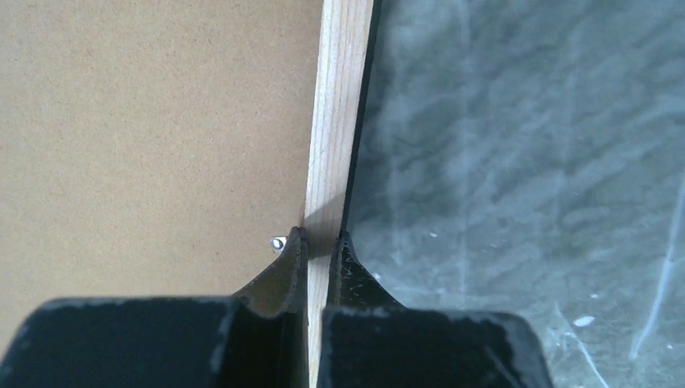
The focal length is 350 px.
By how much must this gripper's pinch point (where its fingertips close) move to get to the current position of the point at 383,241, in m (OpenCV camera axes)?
(0.025, 0.003, 0.012)

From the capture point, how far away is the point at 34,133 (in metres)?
0.167

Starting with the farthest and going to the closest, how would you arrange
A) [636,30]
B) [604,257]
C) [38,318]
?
[604,257] > [636,30] > [38,318]

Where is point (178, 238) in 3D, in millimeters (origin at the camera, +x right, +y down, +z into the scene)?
(-85, 22, 182)

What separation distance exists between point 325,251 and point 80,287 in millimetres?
196

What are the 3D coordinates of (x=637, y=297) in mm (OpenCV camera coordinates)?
(127, 44, 148)

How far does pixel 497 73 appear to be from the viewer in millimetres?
119

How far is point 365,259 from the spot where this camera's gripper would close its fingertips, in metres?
0.029

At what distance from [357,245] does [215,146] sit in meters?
0.078

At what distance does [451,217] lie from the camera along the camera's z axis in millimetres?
149

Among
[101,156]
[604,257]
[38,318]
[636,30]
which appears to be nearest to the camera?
[38,318]

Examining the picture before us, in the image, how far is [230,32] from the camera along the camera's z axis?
12.9 centimetres

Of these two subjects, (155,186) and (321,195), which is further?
(155,186)

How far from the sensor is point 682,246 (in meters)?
0.134

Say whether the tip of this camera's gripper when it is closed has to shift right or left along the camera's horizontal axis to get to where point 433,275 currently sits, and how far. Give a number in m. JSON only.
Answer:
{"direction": "right", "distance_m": 0.049}

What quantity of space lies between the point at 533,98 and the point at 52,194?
23.3 cm

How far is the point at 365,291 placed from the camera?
0.274ft

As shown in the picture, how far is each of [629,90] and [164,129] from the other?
0.583 ft

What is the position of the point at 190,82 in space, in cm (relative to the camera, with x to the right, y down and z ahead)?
(-6.1, -4.6, 14.1)

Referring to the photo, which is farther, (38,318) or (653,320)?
(653,320)

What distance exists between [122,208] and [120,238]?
0.071 feet

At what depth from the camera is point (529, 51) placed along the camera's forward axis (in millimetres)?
114

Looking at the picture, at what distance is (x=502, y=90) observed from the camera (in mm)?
122

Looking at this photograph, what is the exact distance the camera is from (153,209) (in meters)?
0.176

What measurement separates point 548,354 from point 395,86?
0.502 feet

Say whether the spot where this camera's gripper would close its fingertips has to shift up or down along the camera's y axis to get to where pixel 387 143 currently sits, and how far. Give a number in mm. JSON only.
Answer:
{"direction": "up", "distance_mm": 38}
